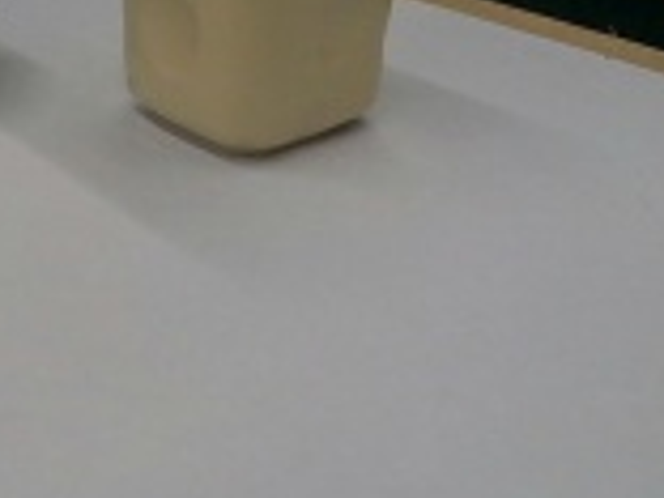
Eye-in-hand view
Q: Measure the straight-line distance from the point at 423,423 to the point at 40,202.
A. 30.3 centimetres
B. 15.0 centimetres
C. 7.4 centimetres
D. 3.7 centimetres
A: B
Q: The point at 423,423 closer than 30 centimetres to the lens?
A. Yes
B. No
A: A
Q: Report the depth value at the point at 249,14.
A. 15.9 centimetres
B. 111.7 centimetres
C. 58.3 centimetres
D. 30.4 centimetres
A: D
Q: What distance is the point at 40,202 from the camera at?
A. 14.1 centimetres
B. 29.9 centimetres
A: B
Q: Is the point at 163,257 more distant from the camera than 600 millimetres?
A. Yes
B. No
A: B
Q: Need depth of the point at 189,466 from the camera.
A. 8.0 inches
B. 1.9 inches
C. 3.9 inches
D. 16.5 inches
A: A
